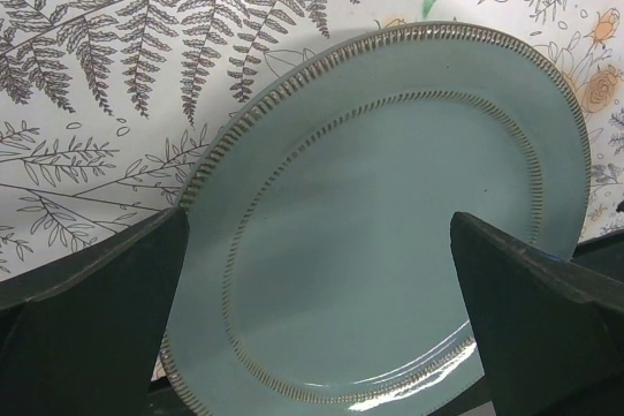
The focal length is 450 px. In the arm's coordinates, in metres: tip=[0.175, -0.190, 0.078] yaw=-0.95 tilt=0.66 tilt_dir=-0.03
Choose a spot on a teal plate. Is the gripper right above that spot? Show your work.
Teal plate: pixel (319, 325)
Going straight down, the gripper lands at: (283, 187)
Gap right in the image ~ 0.018 m
Gap up in the image ~ -0.078 m
Image right, in the arm's axes = (cos(yaw), sin(yaw)) = (cos(-0.95), sin(-0.95)) = (0.582, -0.813)
Image up, in the arm's axes = (-sin(yaw), cos(yaw)) = (0.813, 0.582)
Move = gap right * image right + gap up * image up = 0.018 * (0.582, -0.813) + (-0.078) * (0.813, 0.582) = (-0.053, -0.060) m
Goal = tip + move = (0.175, -0.190) + (-0.053, -0.060) = (0.122, -0.250) m
Distance to move = sqrt((-0.053)**2 + (-0.060)**2) = 0.080 m
Lined up (within 0.02 m)? 0.080 >= 0.02, so no
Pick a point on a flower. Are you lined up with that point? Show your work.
Flower: pixel (605, 30)
Going straight down, the gripper lands at: (283, 187)
Gap right in the image ~ 0.205 m
Gap up in the image ~ 0.053 m
Image right, in the arm's axes = (cos(yaw), sin(yaw)) = (cos(-0.95), sin(-0.95)) = (0.582, -0.813)
Image up, in the arm's axes = (-sin(yaw), cos(yaw)) = (0.813, 0.582)
Move = gap right * image right + gap up * image up = 0.205 * (0.582, -0.813) + 0.053 * (0.813, 0.582) = (0.162, -0.136) m
Goal = tip + move = (0.175, -0.190) + (0.162, -0.136) = (0.337, -0.326) m
Distance to move = sqrt(0.162**2 + (-0.136)**2) = 0.212 m
Lined up (within 0.02 m)? 0.212 >= 0.02, so no
